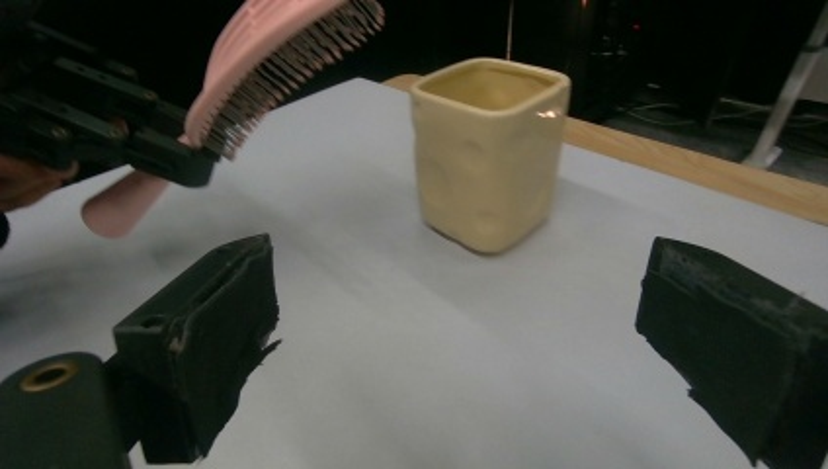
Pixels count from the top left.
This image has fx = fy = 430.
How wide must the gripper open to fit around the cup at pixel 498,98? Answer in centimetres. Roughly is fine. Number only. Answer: 10
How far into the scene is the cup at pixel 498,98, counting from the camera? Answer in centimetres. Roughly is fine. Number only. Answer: 32
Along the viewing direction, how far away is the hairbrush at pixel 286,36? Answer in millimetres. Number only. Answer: 192
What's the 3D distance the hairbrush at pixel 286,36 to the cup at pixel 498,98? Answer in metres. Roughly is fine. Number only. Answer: 0.17
